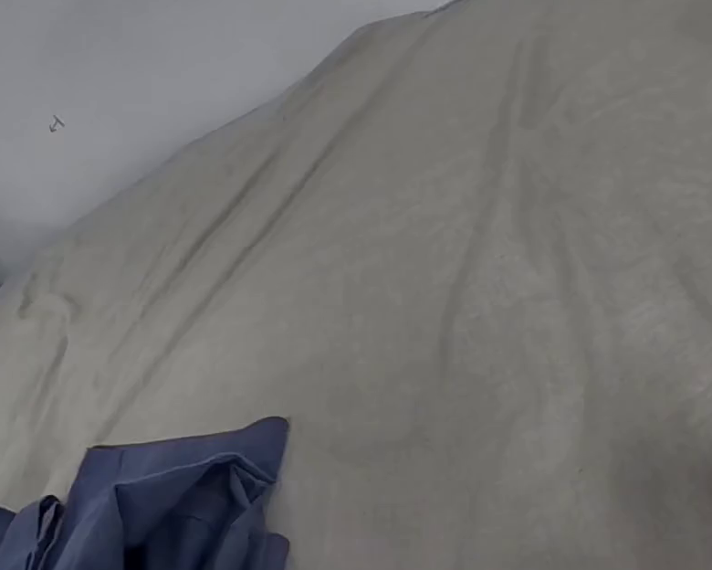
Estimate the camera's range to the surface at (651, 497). Looks like 15.8 centimeters.
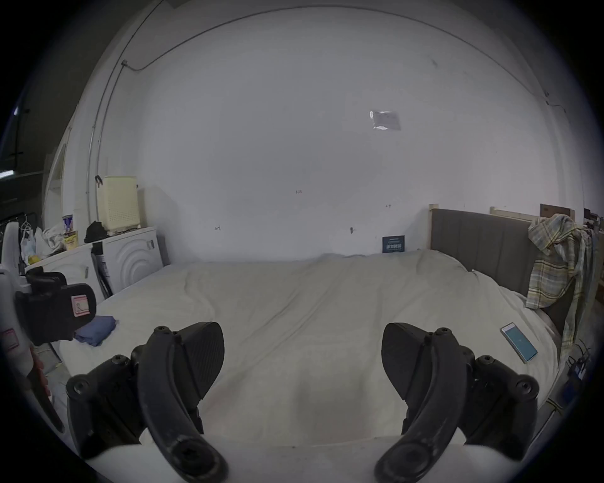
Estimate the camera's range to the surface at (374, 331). Looks like 44.7 centimeters.
